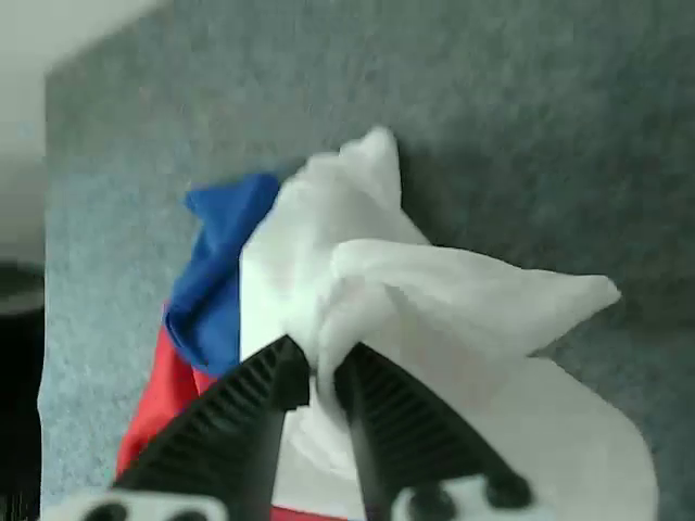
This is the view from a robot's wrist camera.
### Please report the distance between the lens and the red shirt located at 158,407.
28 cm.

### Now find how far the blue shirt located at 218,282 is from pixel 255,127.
13 cm.

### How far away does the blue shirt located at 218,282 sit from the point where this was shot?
29 cm.

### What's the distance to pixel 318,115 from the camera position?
34 cm.

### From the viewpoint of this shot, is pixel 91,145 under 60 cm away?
Yes.

